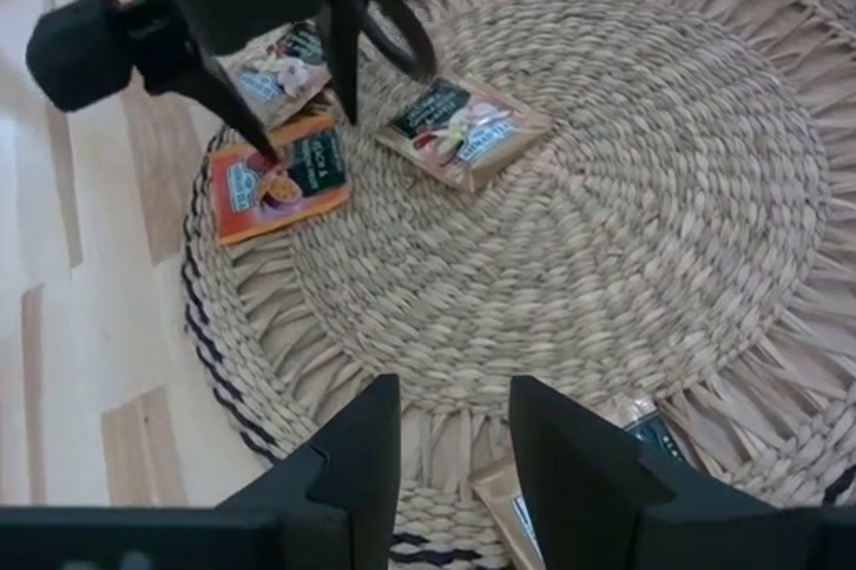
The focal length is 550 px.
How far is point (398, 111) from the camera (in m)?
0.30
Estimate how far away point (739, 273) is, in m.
0.22
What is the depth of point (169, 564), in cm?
3.7
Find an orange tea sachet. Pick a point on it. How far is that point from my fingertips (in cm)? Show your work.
Where the fingertips would meet: pixel (455, 391), depth ≈ 10.9 cm
Orange tea sachet: pixel (270, 196), depth ≈ 29.4 cm
Ahead = object depth - fingertip depth = 29.4 - 10.9 = 18.5 cm
Right of the fingertips ≈ -8.3 cm
Down from the fingertips ≈ -7.4 cm
Distance = √(ahead² + right² + down²) = √(18.5² + (-8.3)² + (-7.4)²) = 21.6 cm
